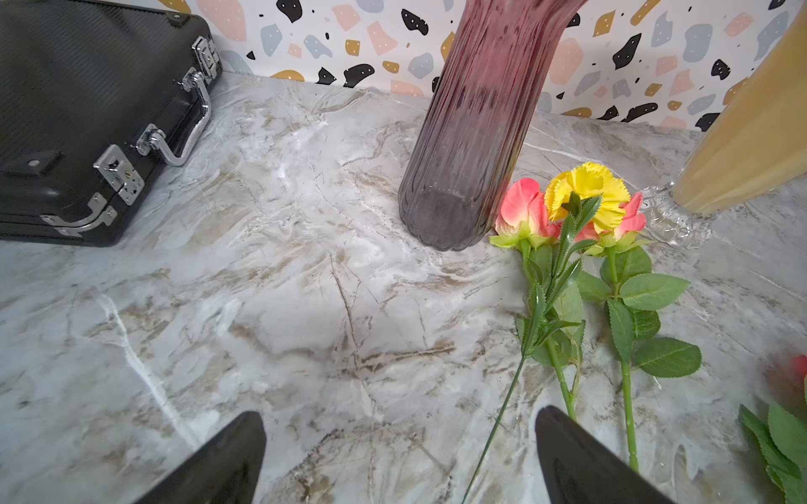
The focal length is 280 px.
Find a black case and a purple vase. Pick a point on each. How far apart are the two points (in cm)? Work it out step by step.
Black case: at (96, 61), depth ≈ 27.9 cm
Purple vase: at (455, 181), depth ≈ 23.0 cm
Difference across the image ≈ 36.5 cm
Depth difference = 27.9 - 23.0 = 4.9 cm
Straight-line distance = √(difference across the image² + depth difference²) = √(36.5² + 4.9²) = 36.8 cm
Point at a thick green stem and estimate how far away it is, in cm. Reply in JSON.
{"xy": [522, 355], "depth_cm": 23.9}
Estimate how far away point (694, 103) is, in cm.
50.1
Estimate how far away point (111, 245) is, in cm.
24.4
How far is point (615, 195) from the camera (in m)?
0.255
